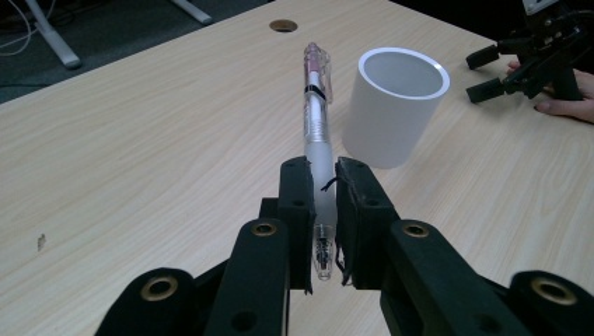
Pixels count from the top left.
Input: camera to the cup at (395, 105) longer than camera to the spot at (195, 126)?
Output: No.
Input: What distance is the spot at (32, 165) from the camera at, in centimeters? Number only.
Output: 30.7
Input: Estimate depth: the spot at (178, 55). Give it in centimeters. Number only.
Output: 45.3
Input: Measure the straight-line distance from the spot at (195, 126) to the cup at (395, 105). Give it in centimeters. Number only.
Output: 22.5
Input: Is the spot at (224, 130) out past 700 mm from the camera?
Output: No.
